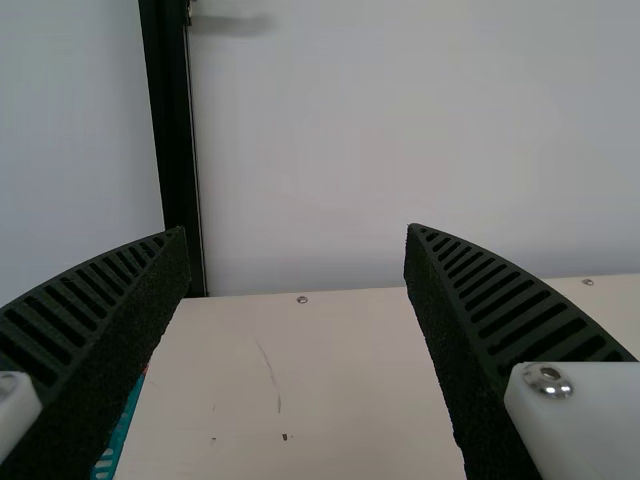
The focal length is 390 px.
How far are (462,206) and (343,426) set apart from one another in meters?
0.364

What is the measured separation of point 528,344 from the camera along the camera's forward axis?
0.260 ft

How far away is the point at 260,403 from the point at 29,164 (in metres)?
0.396

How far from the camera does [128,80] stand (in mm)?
449

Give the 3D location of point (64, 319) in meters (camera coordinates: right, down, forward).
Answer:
(-0.057, 0.019, 0.086)

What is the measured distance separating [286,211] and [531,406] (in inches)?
19.16

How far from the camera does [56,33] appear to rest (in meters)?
0.423

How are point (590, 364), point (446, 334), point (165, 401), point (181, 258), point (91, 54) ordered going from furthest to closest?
point (91, 54), point (165, 401), point (181, 258), point (446, 334), point (590, 364)

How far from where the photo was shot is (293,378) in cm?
40.0

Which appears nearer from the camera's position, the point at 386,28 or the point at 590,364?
the point at 590,364

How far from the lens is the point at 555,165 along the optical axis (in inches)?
22.51

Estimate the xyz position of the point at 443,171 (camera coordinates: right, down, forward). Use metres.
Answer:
(0.174, -0.088, 0.551)

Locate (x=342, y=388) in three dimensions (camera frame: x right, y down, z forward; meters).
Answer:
(0.023, 0.156, 0.391)

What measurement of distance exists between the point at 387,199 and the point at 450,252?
44.9 cm

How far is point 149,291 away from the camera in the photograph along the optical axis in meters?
0.108

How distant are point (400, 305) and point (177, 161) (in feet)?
1.114

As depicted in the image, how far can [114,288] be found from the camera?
101 millimetres

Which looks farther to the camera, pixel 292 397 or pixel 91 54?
pixel 91 54

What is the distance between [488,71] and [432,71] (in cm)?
7.7

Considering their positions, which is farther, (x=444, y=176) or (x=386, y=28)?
(x=444, y=176)

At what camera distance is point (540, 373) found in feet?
0.223

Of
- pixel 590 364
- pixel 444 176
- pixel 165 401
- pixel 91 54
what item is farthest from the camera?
pixel 444 176

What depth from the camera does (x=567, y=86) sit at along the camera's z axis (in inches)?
20.74
